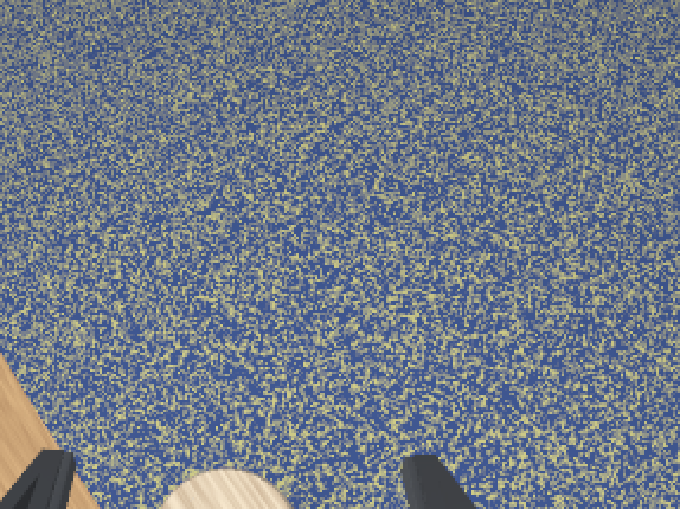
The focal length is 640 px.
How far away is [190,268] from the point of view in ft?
0.612

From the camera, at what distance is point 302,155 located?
0.677 ft

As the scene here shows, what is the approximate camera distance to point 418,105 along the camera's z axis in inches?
8.46

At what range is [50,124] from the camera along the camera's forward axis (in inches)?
8.84

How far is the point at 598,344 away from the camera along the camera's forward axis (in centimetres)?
16.6

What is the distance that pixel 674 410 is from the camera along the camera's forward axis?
0.508ft

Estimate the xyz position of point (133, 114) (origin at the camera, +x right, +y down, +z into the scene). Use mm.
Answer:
(-75, -52, 223)

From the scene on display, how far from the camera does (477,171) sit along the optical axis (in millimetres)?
199

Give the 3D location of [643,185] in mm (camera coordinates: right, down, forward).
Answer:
(99, -22, 193)

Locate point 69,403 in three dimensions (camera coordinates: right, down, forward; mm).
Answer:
(-75, 42, 166)

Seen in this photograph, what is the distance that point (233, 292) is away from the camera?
182mm

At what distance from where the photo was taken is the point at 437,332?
17.1 centimetres
